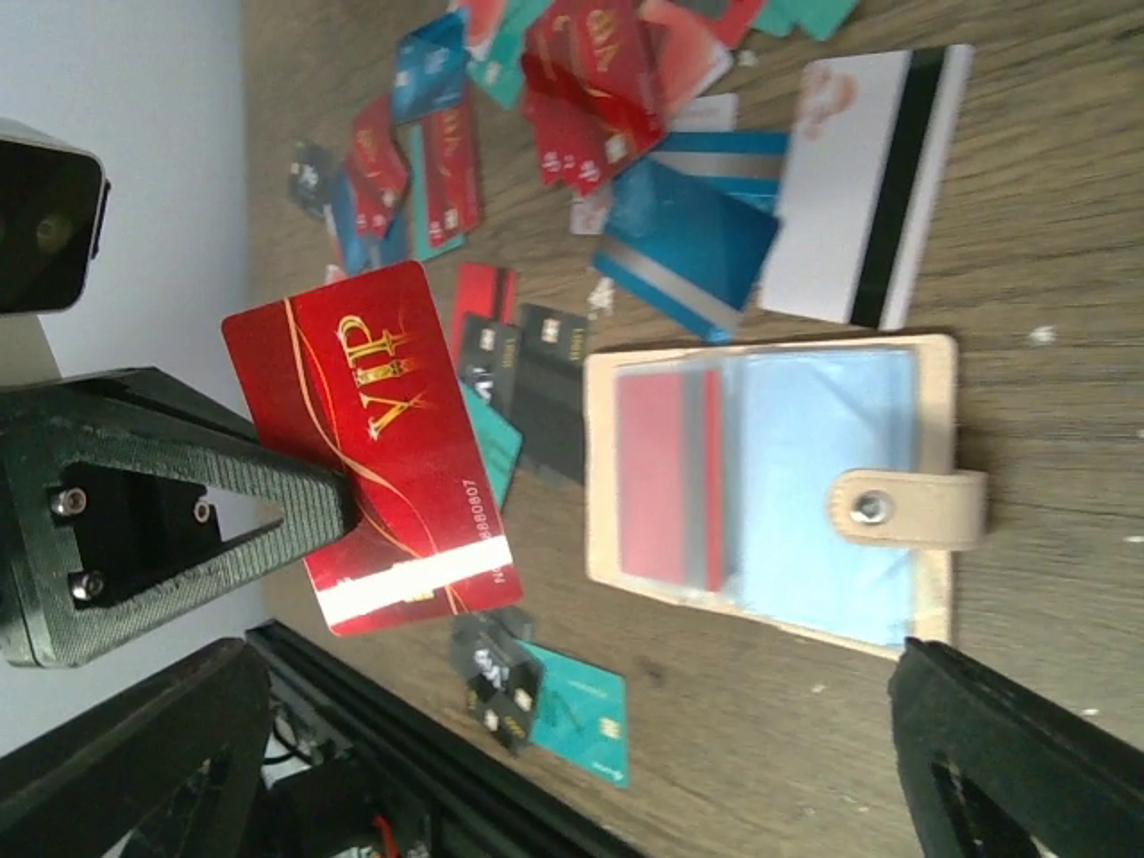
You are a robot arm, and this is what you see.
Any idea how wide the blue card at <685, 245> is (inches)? Something like 2.1 in.
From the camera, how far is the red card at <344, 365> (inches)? 6.4 in or so.
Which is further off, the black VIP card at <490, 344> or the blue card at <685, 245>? The black VIP card is further.
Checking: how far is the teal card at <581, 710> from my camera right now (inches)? It's about 13.6 in away.
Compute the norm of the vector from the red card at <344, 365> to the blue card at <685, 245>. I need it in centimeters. Just about 16.6 cm.
